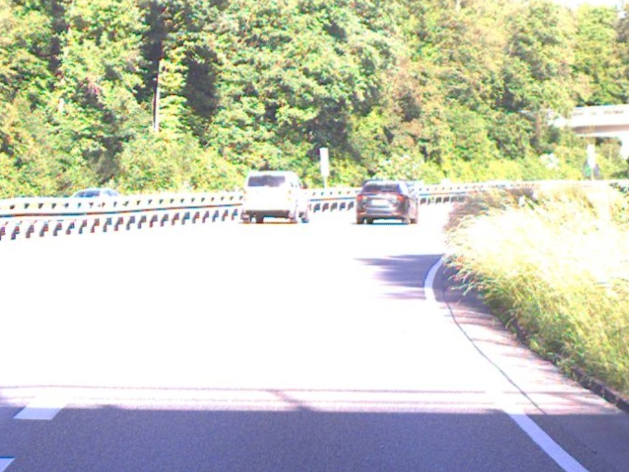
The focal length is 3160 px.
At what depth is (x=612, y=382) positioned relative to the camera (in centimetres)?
2434

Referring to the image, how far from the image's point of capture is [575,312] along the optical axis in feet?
98.8

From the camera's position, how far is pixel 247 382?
2384cm

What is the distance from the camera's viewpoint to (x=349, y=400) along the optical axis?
2222 centimetres

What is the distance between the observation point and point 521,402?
2237 cm
